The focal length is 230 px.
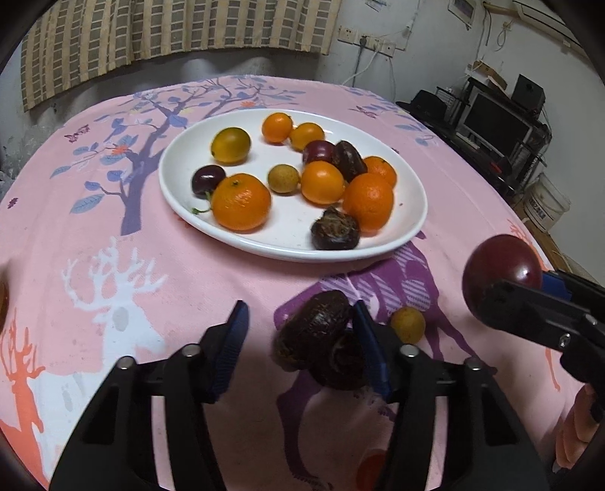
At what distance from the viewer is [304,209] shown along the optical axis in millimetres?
193

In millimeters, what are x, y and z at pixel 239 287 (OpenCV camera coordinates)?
(-38, 25, 143)

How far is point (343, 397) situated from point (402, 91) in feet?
4.781

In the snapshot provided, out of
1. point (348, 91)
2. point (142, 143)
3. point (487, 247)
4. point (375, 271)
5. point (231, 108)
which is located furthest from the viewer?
point (348, 91)

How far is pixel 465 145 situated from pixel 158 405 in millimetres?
1235

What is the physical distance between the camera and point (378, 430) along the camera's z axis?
9.9 centimetres

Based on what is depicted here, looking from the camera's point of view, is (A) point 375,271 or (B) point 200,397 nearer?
(B) point 200,397

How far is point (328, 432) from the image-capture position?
97 millimetres

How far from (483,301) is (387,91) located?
4.473 feet

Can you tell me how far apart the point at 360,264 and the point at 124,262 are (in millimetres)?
179

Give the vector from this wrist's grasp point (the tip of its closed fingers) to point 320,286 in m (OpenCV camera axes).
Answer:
(0.014, -0.009, 0.024)

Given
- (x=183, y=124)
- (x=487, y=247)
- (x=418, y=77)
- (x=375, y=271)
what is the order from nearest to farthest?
(x=487, y=247) → (x=375, y=271) → (x=183, y=124) → (x=418, y=77)

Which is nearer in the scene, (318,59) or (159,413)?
(159,413)

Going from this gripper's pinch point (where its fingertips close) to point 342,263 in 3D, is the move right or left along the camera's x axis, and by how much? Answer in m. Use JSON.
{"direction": "right", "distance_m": 0.032}

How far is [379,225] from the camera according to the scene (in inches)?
6.65

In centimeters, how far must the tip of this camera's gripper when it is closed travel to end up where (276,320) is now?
1.7

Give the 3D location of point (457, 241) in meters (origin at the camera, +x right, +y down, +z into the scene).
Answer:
(0.172, -0.008, 0.212)

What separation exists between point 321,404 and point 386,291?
0.093 metres

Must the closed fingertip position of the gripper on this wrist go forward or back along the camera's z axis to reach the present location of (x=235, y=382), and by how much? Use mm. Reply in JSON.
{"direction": "back", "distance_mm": 22}

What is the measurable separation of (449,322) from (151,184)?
29.4 cm

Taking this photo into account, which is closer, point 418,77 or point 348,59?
point 348,59

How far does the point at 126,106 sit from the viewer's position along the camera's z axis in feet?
1.056

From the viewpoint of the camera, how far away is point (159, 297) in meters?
0.128

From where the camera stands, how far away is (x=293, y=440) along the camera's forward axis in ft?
0.303

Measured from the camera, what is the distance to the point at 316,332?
10.1 centimetres

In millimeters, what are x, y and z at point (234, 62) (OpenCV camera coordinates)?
(-274, -781, 717)

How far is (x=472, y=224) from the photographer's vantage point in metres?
0.237
